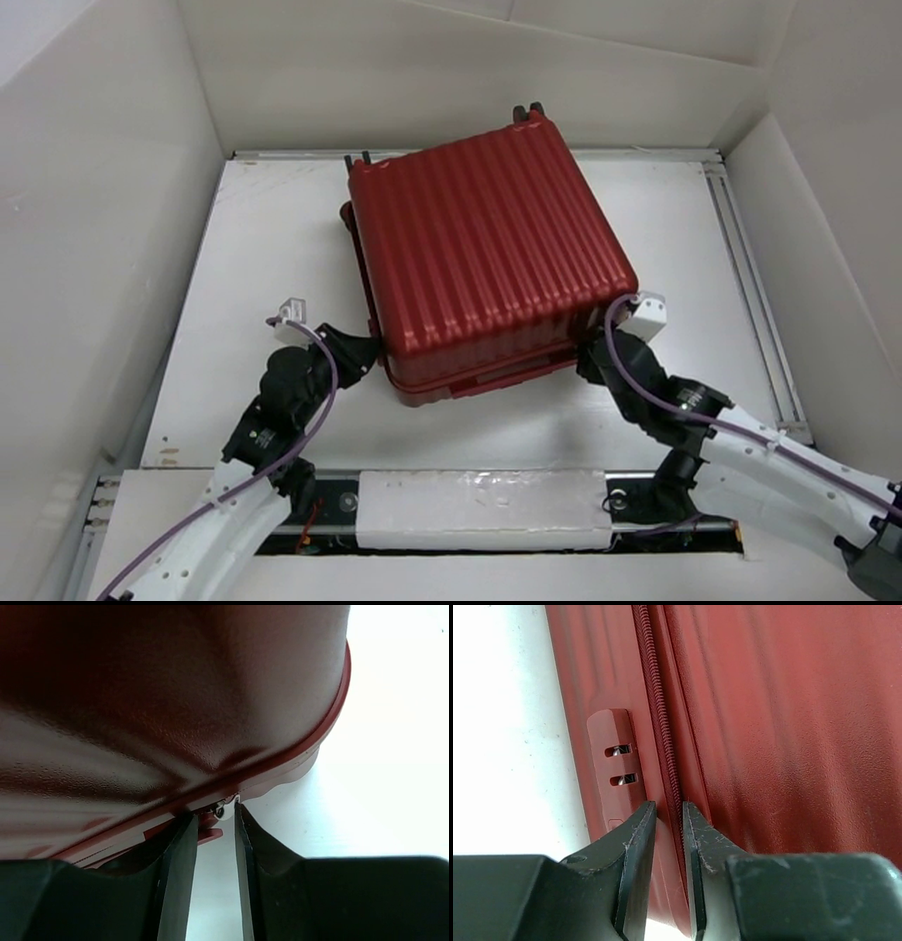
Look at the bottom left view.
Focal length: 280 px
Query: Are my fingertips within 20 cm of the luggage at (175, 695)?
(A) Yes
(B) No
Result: (A) Yes
